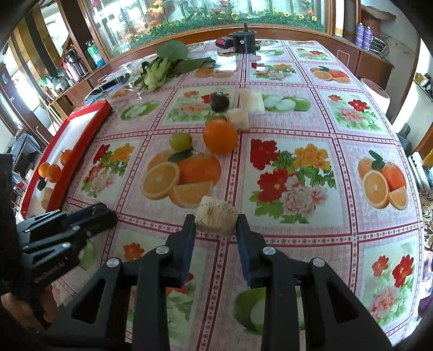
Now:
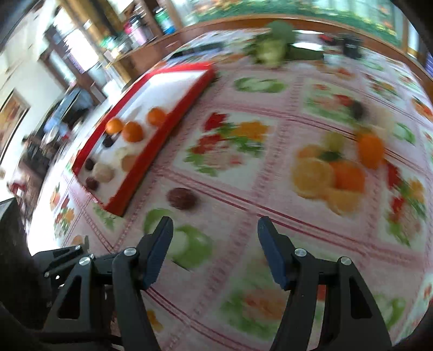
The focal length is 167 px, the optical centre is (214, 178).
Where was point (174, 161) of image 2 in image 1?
[76, 191]
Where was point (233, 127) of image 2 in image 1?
[112, 154]
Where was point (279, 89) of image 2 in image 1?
[152, 109]
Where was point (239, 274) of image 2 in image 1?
hidden
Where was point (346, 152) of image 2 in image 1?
[199, 146]
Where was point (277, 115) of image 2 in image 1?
[143, 134]
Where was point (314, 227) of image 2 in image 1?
[160, 223]
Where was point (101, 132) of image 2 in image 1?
[37, 177]
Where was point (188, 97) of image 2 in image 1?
[84, 136]
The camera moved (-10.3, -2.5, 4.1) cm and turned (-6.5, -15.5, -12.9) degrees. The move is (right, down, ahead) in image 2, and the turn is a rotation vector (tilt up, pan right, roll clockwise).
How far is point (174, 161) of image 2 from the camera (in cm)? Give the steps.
Same point in image 1: (76, 191)
Lens distortion: too large to triangulate
Estimated depth ≈ 20.2 cm
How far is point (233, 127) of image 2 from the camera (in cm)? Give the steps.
Same point in image 1: (112, 154)
Lens distortion: too large to triangulate
Estimated depth ≈ 19.9 cm
